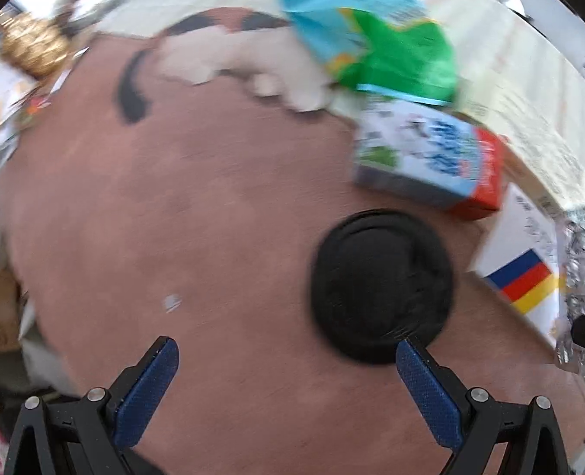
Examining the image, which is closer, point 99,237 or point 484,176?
point 484,176

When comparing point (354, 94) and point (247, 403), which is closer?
point (247, 403)

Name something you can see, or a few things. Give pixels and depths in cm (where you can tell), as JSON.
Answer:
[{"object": "green bag", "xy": [387, 54], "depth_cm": 14.4}, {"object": "striped tabletop", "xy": [513, 54]}, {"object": "milk carton", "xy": [426, 158], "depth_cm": 13.8}, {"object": "black lid", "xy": [383, 288], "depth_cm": 14.8}, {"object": "brown mat", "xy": [206, 236], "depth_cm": 17.5}]

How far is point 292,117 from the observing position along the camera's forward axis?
0.184 metres

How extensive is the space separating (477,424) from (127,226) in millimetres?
237

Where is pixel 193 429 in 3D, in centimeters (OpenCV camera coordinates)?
(-7.4, 14.0, 14.9)

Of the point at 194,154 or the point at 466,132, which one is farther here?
the point at 194,154

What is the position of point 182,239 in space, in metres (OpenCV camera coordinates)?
(-0.077, 0.001, 0.176)

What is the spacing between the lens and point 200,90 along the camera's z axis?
20.1cm

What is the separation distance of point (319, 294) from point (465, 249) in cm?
10.5

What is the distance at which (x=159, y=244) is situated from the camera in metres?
0.178

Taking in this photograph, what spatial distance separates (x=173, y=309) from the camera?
168mm

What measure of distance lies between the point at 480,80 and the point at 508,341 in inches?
8.72

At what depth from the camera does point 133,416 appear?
2.21 inches

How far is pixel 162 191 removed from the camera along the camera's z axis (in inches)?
7.32

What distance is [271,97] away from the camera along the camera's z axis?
0.624 ft

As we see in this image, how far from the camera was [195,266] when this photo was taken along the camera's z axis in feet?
0.564

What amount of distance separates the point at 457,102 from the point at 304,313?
0.645ft
